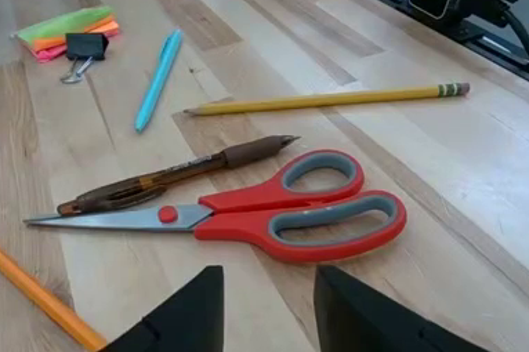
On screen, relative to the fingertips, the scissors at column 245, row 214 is higher.
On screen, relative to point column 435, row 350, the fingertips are higher.
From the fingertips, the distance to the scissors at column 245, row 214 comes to 12.0 centimetres.
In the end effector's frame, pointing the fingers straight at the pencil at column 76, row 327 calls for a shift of 7.8 centimetres left and 5.9 centimetres down.
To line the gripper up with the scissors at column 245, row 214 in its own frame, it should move 0.3 centimetres left and 2.5 centimetres down.
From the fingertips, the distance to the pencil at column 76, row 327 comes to 11.9 centimetres.
